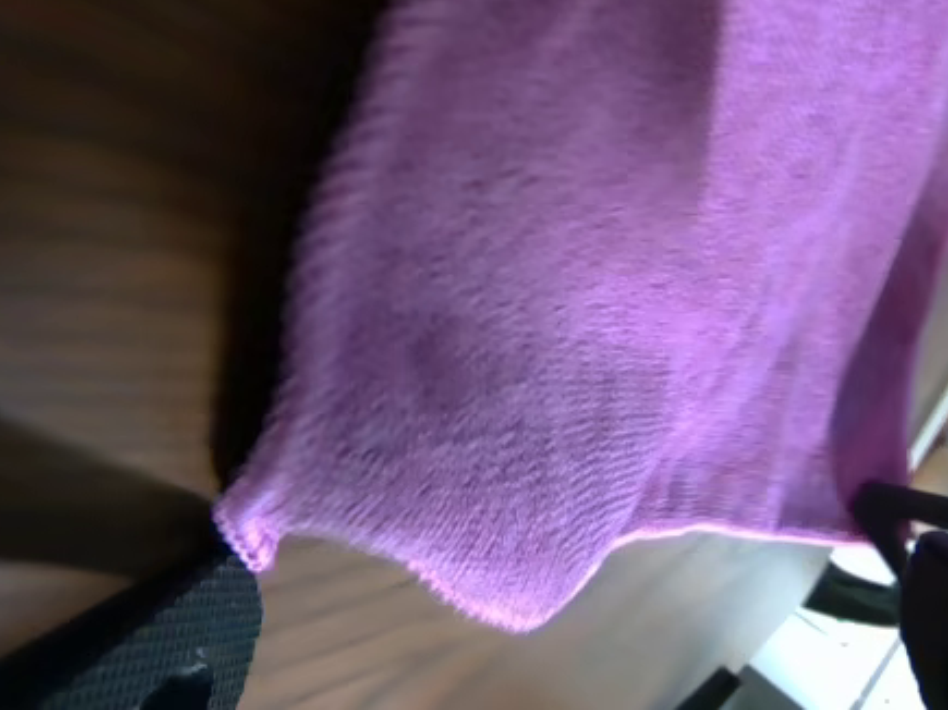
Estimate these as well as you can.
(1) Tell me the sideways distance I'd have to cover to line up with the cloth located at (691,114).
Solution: Right 24 mm.
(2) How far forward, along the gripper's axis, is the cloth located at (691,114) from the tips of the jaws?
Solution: Roughly 60 mm.
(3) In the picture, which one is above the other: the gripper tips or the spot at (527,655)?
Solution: The gripper tips.
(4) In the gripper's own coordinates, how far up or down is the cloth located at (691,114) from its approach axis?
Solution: Up 49 mm.
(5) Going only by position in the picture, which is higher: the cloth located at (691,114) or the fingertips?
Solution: The cloth located at (691,114).
